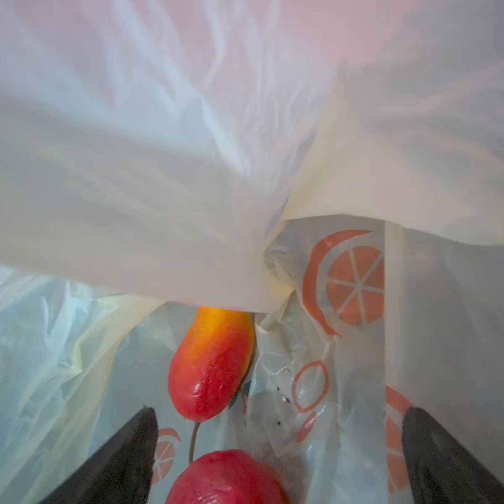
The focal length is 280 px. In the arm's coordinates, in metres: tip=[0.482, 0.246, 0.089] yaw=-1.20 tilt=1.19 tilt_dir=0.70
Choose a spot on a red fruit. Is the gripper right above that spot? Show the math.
Red fruit: pixel (224, 478)
Going straight down, the gripper lands at: (369, 437)
Gap right in the image ~ -0.072 m
Gap up in the image ~ -0.017 m
Image right, in the arm's axes = (cos(yaw), sin(yaw)) = (cos(-1.20), sin(-1.20)) = (0.362, -0.932)
Image up, in the arm's axes = (-sin(yaw), cos(yaw)) = (0.932, 0.362)
Move = gap right * image right + gap up * image up = -0.072 * (0.362, -0.932) + (-0.017) * (0.932, 0.362) = (-0.042, 0.061) m
Goal = tip + move = (0.482, 0.246) + (-0.042, 0.061) = (0.440, 0.307) m
Length of the move = sqrt((-0.042)**2 + 0.061**2) = 0.074 m
Lined up (within 0.02 m)? 0.074 >= 0.02, so no
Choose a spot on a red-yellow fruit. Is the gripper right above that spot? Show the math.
Red-yellow fruit: pixel (211, 361)
Going straight down, the gripper lands at: (369, 437)
Gap right in the image ~ -0.089 m
Gap up in the image ~ 0.042 m
Image right, in the arm's axes = (cos(yaw), sin(yaw)) = (cos(-1.20), sin(-1.20)) = (0.362, -0.932)
Image up, in the arm's axes = (-sin(yaw), cos(yaw)) = (0.932, 0.362)
Move = gap right * image right + gap up * image up = -0.089 * (0.362, -0.932) + 0.042 * (0.932, 0.362) = (0.007, 0.098) m
Goal = tip + move = (0.482, 0.246) + (0.007, 0.098) = (0.489, 0.344) m
Length of the move = sqrt(0.007**2 + 0.098**2) = 0.098 m
Lined up (within 0.02 m)? 0.098 >= 0.02, so no
